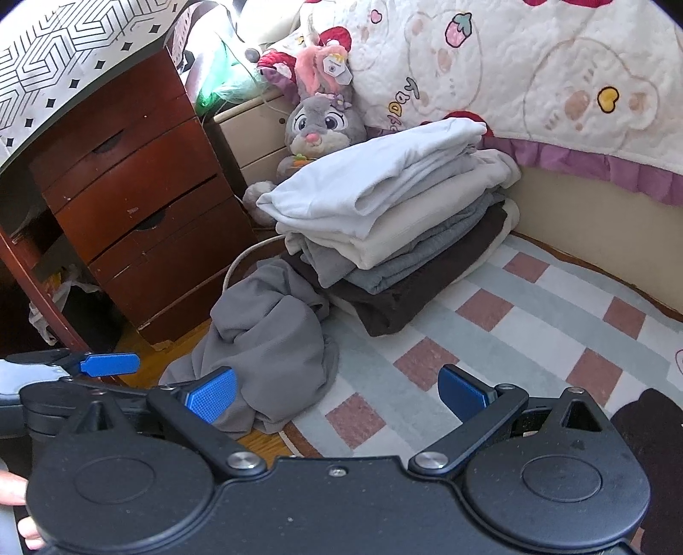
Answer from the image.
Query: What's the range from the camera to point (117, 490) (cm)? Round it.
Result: Approximately 4 centimetres
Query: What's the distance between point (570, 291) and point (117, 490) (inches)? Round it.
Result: Approximately 22 inches
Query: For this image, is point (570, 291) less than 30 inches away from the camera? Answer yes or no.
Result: Yes
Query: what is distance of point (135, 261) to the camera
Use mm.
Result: Approximately 550 millimetres
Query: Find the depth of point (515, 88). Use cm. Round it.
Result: Approximately 36 centimetres
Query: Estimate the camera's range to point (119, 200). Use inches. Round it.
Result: Approximately 19 inches
